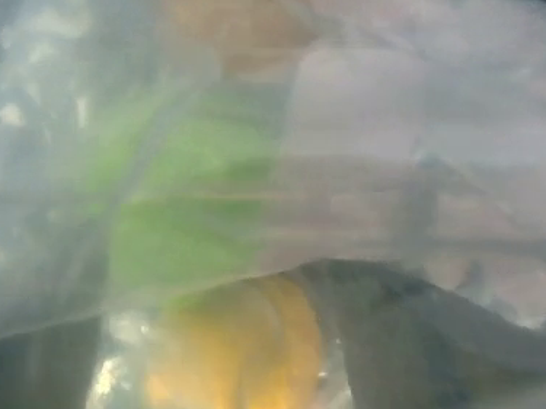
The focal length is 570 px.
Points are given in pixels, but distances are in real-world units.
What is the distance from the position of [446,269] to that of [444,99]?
0.168 feet

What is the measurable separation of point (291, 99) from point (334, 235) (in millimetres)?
45

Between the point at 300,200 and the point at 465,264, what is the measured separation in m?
0.052

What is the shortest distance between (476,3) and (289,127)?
0.214 ft

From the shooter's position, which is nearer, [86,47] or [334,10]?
[334,10]

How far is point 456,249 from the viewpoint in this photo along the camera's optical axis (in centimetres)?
17.7

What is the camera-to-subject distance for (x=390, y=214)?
177mm

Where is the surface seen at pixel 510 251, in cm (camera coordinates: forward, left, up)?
(17.7, -7.0, -1.3)

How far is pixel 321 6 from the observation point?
0.178 meters

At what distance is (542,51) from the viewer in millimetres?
166

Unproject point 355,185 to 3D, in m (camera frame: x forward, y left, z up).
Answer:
(0.178, -0.025, 0.006)

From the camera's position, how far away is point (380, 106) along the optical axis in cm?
17.9

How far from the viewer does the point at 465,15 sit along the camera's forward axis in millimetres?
168

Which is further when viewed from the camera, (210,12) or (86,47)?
(86,47)

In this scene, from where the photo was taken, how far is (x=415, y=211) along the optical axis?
6.99 inches

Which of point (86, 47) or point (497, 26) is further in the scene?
point (86, 47)

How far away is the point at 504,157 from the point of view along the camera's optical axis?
176mm

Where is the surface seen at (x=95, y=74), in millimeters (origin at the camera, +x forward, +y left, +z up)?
(206, 66, 48)

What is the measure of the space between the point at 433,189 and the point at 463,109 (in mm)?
26

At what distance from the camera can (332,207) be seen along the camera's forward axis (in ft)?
0.580

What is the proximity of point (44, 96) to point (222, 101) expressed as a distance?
3.16 inches
